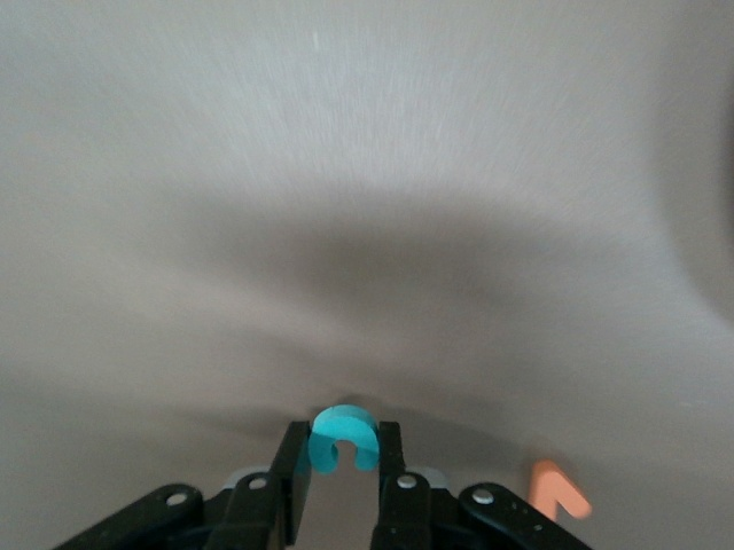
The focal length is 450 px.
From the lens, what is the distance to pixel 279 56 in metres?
0.14

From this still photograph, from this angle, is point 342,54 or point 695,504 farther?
point 695,504

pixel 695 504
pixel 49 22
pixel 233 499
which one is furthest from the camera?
pixel 695 504

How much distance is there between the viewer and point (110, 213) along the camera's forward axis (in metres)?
0.16

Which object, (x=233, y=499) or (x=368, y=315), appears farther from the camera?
(x=368, y=315)

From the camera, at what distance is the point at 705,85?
0.473 ft

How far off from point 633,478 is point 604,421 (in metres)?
0.03

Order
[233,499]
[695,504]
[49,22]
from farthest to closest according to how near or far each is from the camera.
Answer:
[695,504]
[49,22]
[233,499]

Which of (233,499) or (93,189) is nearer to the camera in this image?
(233,499)

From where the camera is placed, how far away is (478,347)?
166 millimetres

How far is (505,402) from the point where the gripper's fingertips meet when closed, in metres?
0.06

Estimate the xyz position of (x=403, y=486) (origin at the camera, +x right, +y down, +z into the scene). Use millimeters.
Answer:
(8, 54, 115)

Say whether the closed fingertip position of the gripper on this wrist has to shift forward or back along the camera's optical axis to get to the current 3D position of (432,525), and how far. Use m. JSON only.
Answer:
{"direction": "back", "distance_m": 0.059}

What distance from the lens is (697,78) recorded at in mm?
144

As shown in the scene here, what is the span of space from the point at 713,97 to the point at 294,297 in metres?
0.16

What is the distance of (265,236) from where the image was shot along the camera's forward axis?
0.519ft

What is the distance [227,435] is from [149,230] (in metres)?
0.09

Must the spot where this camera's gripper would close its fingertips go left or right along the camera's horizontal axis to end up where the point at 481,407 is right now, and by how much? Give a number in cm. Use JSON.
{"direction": "right", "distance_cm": 5.3}

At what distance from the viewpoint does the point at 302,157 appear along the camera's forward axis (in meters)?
0.15

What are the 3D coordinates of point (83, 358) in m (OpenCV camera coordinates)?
(-0.111, 0.030, 0.170)

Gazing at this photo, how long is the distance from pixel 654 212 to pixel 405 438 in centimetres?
12.3

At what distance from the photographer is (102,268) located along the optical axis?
16.2 centimetres

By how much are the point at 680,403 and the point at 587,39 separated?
13.7 cm

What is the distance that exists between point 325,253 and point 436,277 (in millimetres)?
41

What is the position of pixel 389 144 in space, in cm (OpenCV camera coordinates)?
(0.6, -4.6, 15.1)

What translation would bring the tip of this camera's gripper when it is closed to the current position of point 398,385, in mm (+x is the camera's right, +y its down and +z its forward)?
(21, -22, 6)

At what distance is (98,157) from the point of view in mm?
154
